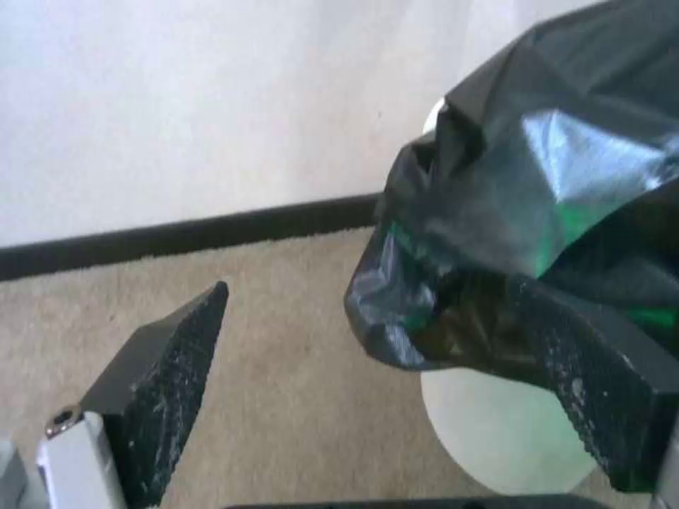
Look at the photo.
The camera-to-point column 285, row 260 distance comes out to 60.9 cm.
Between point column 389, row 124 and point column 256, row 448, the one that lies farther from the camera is point column 389, row 124.
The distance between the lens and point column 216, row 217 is 61.6 cm.
